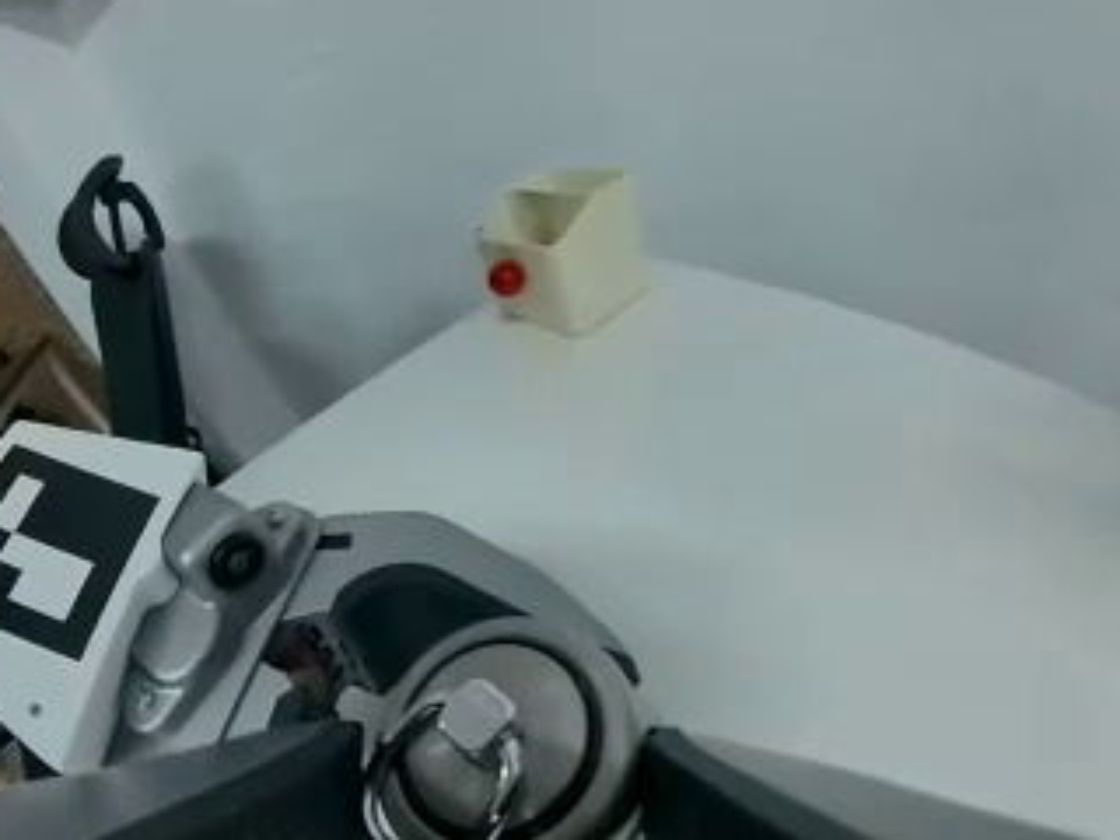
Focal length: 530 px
Tell me the distance from the viewpoint to the small cream box. Give it in millimetres. Answer in JSON. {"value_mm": 376}
For my lab report, what is the width of the small cream box? Give it in millimetres. Answer in JSON. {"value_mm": 130}
